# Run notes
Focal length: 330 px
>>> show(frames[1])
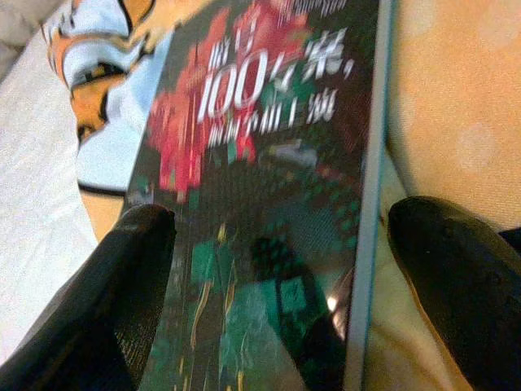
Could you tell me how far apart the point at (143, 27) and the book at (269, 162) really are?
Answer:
roughly 0.213 m
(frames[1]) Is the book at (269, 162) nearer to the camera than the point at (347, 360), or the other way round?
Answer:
the point at (347, 360)
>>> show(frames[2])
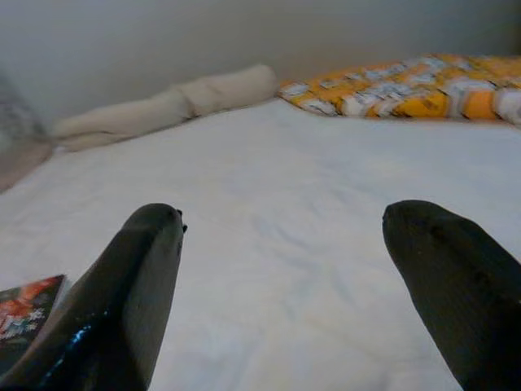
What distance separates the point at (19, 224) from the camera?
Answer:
roughly 0.610 m
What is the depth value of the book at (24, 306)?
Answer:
roughly 0.361 m
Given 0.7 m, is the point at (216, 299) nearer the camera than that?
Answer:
yes
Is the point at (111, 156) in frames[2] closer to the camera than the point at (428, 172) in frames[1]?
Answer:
no
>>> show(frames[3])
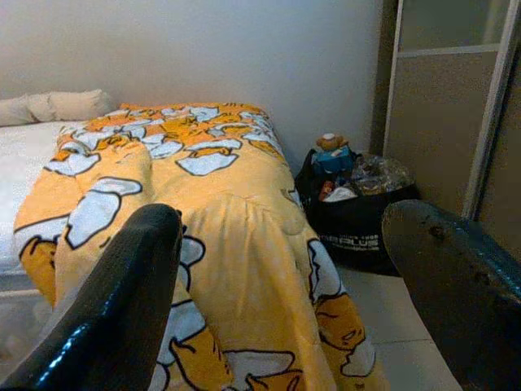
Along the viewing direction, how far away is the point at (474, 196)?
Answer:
roughly 1.020 m
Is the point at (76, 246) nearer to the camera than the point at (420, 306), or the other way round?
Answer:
the point at (420, 306)
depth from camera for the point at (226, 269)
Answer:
roughly 0.496 m
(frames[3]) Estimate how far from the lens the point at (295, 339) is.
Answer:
roughly 0.515 m
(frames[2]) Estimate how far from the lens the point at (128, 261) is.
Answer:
roughly 0.067 m
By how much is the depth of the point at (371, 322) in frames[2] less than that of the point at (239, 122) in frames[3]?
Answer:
0.819 m
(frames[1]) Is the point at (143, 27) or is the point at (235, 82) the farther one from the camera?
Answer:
the point at (143, 27)
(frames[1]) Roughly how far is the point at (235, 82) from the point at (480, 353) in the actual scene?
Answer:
roughly 0.122 m
